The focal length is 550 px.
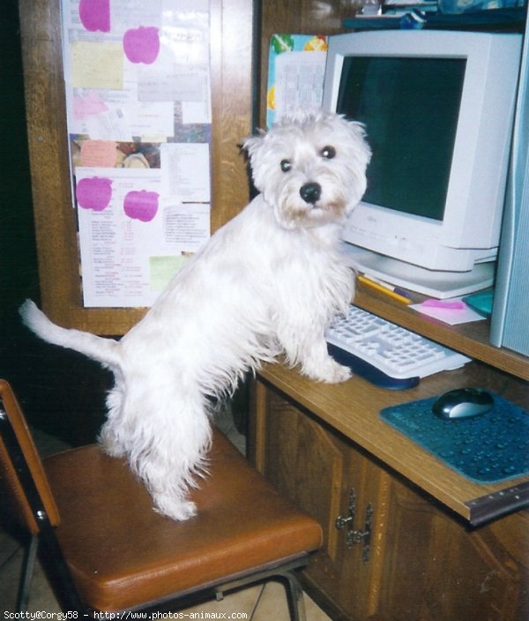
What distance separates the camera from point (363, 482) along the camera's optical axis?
1506 mm

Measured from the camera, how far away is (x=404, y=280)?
1.43 metres

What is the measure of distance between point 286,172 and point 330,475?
2.92ft

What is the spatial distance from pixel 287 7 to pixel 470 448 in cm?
132

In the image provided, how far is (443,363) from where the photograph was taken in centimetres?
139

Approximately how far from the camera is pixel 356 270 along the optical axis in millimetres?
1496

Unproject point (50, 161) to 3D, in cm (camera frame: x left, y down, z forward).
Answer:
(63, -43, 161)

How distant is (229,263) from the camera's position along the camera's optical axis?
139 centimetres

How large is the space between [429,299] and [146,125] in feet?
3.16

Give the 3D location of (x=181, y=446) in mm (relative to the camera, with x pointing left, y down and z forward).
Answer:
(208, 339, 1373)

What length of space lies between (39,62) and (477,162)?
1188 mm

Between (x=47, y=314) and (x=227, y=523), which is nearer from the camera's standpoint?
(x=227, y=523)

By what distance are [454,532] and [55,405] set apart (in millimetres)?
1960

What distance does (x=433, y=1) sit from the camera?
1531 mm

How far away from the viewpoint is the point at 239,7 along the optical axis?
154cm

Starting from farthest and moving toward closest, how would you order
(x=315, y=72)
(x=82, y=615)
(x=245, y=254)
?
(x=315, y=72), (x=245, y=254), (x=82, y=615)

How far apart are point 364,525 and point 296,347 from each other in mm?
546

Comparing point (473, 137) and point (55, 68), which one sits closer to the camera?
point (473, 137)

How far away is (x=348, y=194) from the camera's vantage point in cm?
137

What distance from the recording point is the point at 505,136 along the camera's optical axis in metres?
1.20

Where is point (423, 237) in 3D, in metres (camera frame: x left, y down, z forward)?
(-0.40, -0.18, 1.37)

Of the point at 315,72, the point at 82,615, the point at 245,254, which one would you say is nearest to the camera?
the point at 82,615

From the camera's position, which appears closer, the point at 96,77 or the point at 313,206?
the point at 313,206
